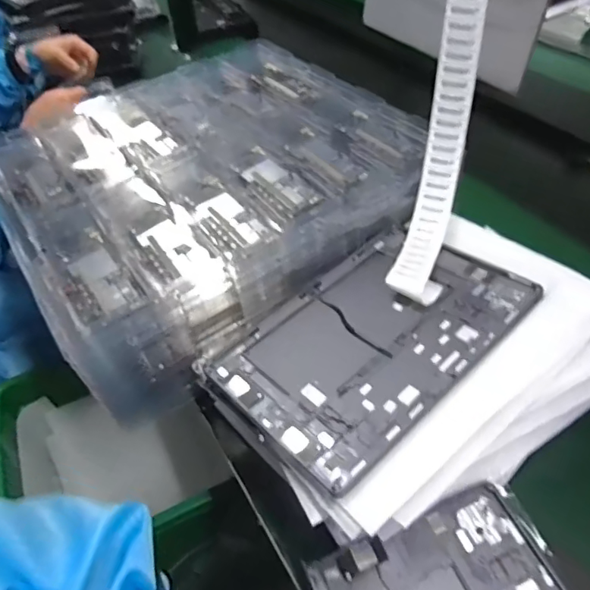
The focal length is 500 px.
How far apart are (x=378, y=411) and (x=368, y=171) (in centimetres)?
27.6

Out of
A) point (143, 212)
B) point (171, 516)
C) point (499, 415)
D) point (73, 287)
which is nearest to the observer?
point (499, 415)

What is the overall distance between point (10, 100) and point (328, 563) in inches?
38.42

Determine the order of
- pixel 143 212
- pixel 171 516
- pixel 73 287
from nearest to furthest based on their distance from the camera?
pixel 73 287 → pixel 143 212 → pixel 171 516

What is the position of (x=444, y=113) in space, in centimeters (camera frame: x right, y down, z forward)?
(14.2, -17.3, 47.9)

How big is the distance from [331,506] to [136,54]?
1.120 metres

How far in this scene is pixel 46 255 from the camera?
490mm

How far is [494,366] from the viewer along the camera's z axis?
389 millimetres

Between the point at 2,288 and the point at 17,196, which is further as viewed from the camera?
the point at 2,288

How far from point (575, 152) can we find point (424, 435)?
66.4 centimetres

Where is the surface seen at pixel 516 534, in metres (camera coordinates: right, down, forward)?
(0.172, 0.186, 0.393)

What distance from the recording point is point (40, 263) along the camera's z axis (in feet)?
1.556

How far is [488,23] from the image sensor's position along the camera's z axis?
2.435 ft

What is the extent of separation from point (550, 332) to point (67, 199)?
0.495 metres

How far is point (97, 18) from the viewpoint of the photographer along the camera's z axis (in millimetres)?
1034

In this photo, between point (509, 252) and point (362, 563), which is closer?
point (362, 563)

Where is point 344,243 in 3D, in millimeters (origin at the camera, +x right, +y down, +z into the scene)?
(50, -52, 509)

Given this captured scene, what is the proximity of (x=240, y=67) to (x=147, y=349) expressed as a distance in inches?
18.87

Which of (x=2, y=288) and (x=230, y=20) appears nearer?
(x=2, y=288)

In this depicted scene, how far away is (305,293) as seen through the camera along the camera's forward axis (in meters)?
0.480

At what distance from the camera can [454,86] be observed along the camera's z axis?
0.461 m

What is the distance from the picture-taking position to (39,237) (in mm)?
505

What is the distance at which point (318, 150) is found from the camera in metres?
0.578
